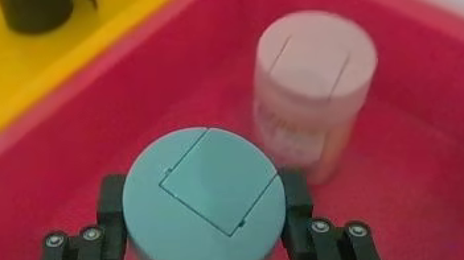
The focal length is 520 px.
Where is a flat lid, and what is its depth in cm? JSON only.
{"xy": [198, 206], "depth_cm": 14.6}
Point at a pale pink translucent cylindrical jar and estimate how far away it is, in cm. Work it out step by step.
Location: (315, 93)
Endpoints: (255, 68), (358, 113)
Size in the image = √((358 − 255)² + (113 − 68)²) = 112 px
True size ≈ 4.7 cm
Depth = focal length × true size / size in the image = 520 × 4.7 / 112 = 21.8 cm
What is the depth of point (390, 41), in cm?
26.7
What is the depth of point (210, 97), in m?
0.304
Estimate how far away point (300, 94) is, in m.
0.208
